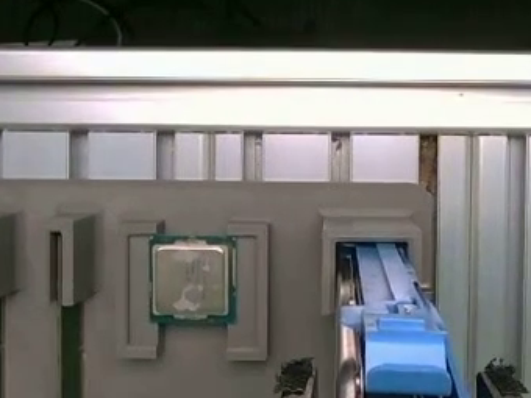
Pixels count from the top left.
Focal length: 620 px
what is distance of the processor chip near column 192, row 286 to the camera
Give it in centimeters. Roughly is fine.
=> 26 centimeters.
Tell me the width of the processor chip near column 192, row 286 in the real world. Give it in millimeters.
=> 35 millimeters.
